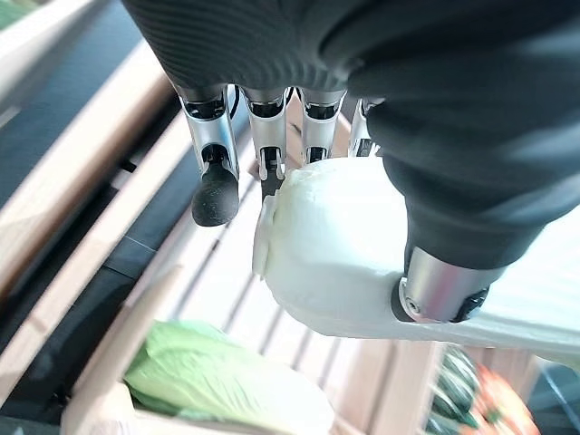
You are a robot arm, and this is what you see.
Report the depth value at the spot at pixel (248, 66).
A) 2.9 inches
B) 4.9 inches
A) 2.9 inches
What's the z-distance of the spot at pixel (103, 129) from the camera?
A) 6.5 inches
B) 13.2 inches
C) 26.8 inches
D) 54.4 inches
A) 6.5 inches
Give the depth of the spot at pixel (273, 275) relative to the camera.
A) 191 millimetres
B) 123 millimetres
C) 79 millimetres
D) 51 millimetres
B) 123 millimetres
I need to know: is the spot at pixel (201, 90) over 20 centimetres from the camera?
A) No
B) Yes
A) No
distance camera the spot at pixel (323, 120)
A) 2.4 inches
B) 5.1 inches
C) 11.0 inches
B) 5.1 inches
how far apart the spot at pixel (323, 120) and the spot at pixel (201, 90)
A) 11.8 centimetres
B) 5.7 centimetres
B) 5.7 centimetres
